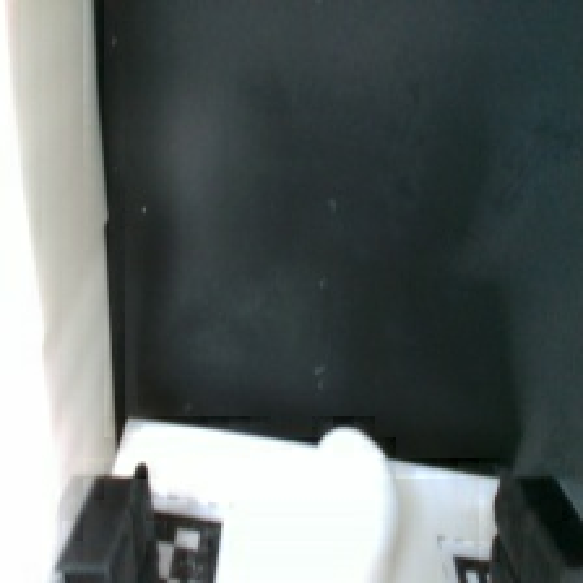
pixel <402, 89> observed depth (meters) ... 0.089
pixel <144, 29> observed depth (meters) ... 0.087
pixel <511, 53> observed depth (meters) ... 0.086
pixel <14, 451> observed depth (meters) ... 0.080
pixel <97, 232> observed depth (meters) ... 0.096
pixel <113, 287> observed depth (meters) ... 0.104
